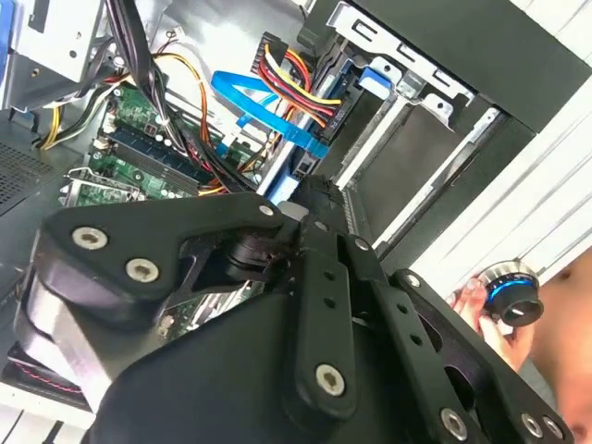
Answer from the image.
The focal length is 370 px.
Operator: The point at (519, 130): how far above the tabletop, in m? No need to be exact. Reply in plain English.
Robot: Its height is 0.17 meters.
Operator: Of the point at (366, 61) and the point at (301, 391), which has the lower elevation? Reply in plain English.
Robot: The point at (366, 61) is lower.
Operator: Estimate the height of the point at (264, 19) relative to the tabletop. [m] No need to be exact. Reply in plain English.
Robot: Its height is 0.00 meters.
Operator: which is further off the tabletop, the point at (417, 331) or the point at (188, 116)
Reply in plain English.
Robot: It's the point at (417, 331).
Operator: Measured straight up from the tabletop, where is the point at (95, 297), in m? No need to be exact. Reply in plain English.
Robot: It's 0.31 meters up.
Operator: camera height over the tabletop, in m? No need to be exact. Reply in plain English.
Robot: The camera is at 0.36 meters.
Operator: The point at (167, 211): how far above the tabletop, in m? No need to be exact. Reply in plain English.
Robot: It's 0.28 meters up.
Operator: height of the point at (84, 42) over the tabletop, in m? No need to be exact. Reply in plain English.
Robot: It's 0.16 meters up.
